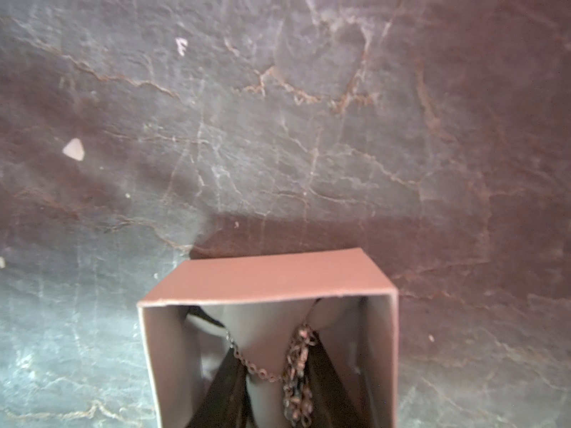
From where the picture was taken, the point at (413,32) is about 8.5 cm away.
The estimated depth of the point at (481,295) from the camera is 10.0 cm.
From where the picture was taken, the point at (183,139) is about 9.2 cm away.
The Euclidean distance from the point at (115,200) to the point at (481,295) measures 15.3 cm.
